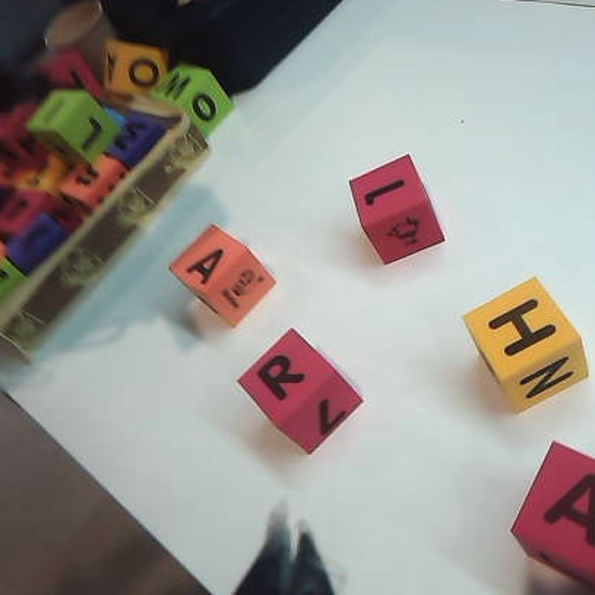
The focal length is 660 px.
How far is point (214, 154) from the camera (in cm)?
67.3
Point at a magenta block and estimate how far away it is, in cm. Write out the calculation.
Pixel: (399, 224)
Edges: (377, 168), (412, 253)
Span in the image = √((412 - 377)² + (253 - 168)²) = 92 px
Real span ≈ 6.9 cm
Distance from the camera = focal length · real span / span in the image = 660 · 6.9 / 92 = 49.5 cm
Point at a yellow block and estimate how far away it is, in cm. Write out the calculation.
Pixel: (527, 341)
Edges: (502, 294), (556, 392)
Span in the image = √((556 - 502)² + (392 - 294)²) = 112 px
Real span ≈ 6.8 cm
Distance from the camera = focal length · real span / span in the image = 660 · 6.8 / 112 = 40.1 cm
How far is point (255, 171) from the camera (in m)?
0.633
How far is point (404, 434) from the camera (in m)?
0.429
